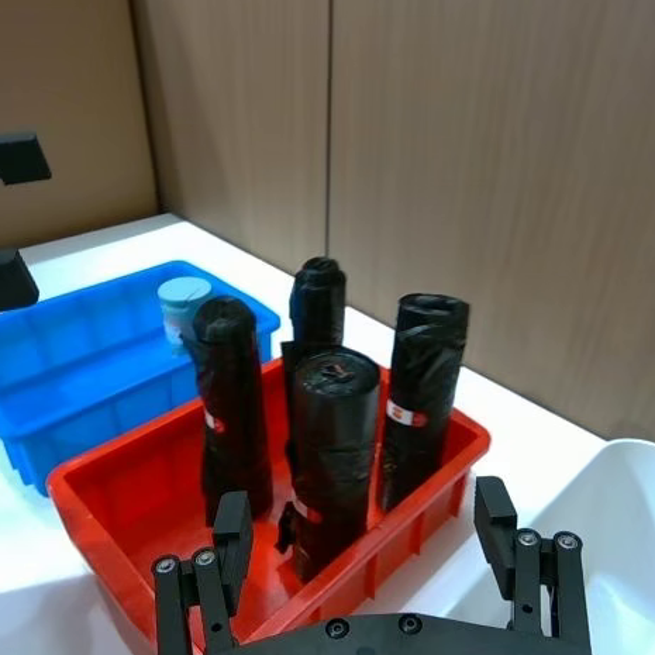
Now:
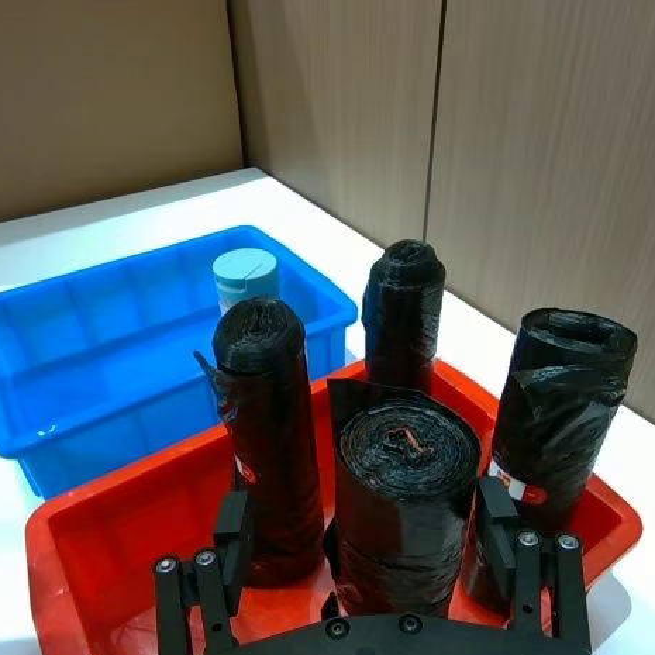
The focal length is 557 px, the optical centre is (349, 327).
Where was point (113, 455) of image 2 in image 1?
[94, 442]
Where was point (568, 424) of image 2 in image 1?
[433, 365]
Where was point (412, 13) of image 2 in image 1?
[305, 88]
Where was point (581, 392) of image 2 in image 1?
[438, 341]
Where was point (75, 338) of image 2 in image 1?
[35, 362]
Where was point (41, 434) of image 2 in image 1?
[36, 424]
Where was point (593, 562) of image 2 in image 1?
[460, 462]
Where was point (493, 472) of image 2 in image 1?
[390, 409]
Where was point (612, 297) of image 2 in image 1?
[470, 296]
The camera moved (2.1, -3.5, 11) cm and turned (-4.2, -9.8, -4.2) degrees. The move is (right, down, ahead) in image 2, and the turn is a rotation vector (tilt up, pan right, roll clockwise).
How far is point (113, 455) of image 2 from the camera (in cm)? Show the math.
Same point in image 1: (94, 442)
Lens distortion: small
Without the rotation = (94, 442) rotated by (4.2, 9.8, 4.2) degrees = (198, 380)
Disparity in x = 198 − 113 = 85 px
Pixels from centre = 198 − 349 = -151 px
Depth = (focal length × move right − pixels from centre × move ahead) / disparity = (557 × 2.1 − (-151) × 11) / 85 = (1169.7 − (-1661)) / 85 = 2830.7 / 85 = 33.3 cm
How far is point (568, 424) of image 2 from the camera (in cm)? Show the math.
Same point in image 1: (433, 365)
Lens distortion: small
Without the rotation = (433, 365) rotated by (4.2, 9.8, 4.2) degrees = (532, 335)
Disparity in y = 335 − 424 = -89 px
Pixels from centre = 335 − 327 = 8 px
Depth = (focal length × move down − pixels from centre × move ahead) / disparity = (557 × (-3.5) − 8 × 11) / (-89) = (-1949.5 − 88) / (-89) = -2037.5 / (-89) = 22.9 cm
